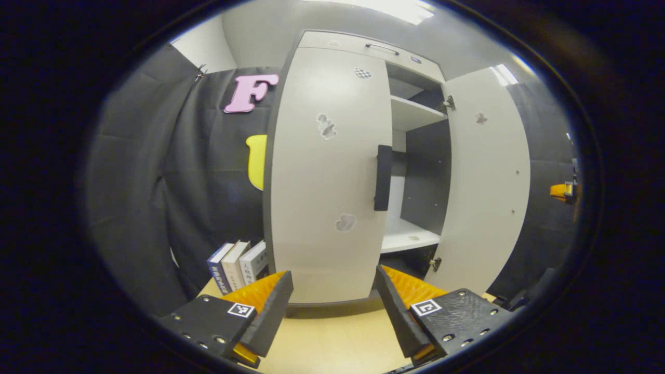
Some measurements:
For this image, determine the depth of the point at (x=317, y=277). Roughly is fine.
36 cm
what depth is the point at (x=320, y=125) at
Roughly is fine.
32 cm
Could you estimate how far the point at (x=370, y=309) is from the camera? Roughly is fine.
44 cm
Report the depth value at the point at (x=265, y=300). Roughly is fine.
9 cm
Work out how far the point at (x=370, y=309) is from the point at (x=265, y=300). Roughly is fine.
58 cm
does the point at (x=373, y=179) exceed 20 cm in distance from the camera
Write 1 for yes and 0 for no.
1
